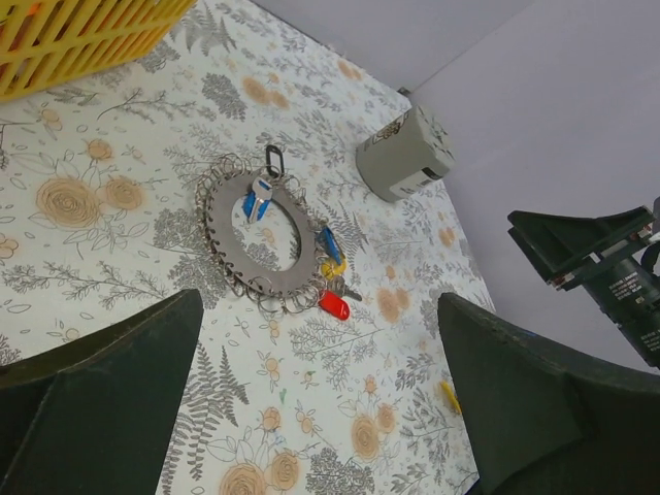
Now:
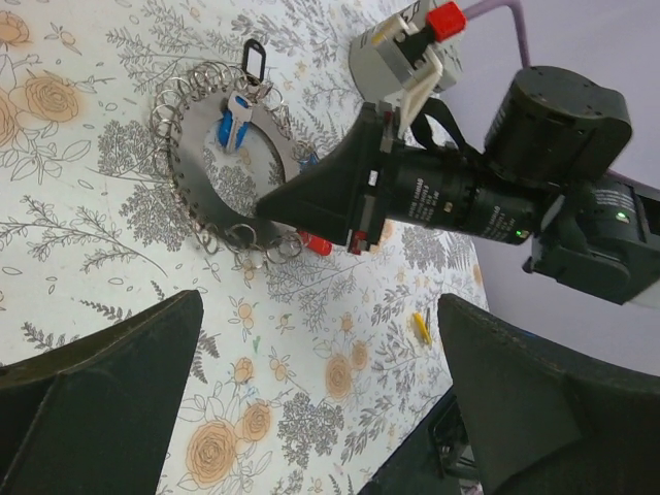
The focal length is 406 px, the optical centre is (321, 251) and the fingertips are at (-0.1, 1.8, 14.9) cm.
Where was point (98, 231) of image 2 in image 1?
[151, 289]
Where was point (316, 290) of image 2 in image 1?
[337, 351]
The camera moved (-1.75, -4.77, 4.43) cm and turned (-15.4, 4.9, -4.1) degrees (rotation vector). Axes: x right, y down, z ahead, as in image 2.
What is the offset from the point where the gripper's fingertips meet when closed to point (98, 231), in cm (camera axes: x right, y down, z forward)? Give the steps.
In image 1: (151, 289)
Lens distortion: small
Corrected for the turn = (151, 289) rotated by (15.4, -4.9, 4.1) degrees = (107, 164)
Disparity in y = 164 − 231 = -67 px
Pixels from centre = 164 − 251 = -87 px
Depth = (focal length × move down − pixels from centre × move ahead) ÷ disparity = (406 × (-4.77) − (-87) × 4.43) ÷ (-67) = (-1936.62 − (-385.41)) ÷ (-67) = -1551.21 ÷ (-67) = 23.2 cm
Right of the camera ≈ -12.9 cm
Down from the camera ≈ -1.1 cm
From the fingertips = (right, down, depth) − fingertips = (-12.9, -1.1, 23.2) − (-0.1, 1.8, 14.9) = (-12.8, -2.9, 8.3) cm
Between the fingers? no
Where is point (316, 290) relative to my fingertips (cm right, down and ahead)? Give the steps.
In image 1: (337, 351)
Lens distortion: small
Corrected for the turn = (337, 351) rotated by (15.4, -4.9, 4.1) degrees = (299, 240)
Disparity in y = 240 − 290 = -50 px
Pixels from centre = 240 − 251 = -11 px
Depth = (focal length × move down − pixels from centre × move ahead) ÷ disparity = (406 × (-4.77) − (-11) × 4.43) ÷ (-50) = (-1936.62 − (-48.73)) ÷ (-50) = -1887.89 ÷ (-50) = 37.8 cm
Right of the camera = (x − centre x) × depth ÷ focal length = (316 − 321) × 37.8 ÷ 406 = -0.5 cm
Down from the camera = (y − centre y) × depth ÷ focal length = (290 − 251) × 37.8 ÷ 406 = 3.6 cm
From the fingertips = (right, down, depth) − fingertips = (-0.5, 3.6, 37.8) − (-0.1, 1.8, 14.9) = (-0.4, 1.8, 22.9) cm
Between the fingers? no
